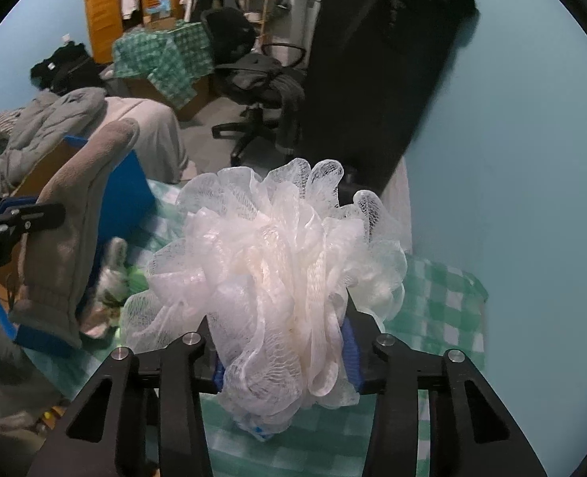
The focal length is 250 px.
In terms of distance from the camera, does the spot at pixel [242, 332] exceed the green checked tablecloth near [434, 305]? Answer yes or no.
No
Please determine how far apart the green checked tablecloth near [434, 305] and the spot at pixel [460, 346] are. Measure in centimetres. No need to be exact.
~8 centimetres
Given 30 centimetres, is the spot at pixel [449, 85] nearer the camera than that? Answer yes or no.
No
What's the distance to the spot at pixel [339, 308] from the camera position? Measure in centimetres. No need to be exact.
~9 centimetres
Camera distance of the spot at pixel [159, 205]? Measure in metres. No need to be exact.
~0.35 metres
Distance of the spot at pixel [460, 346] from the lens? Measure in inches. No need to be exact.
~11 inches
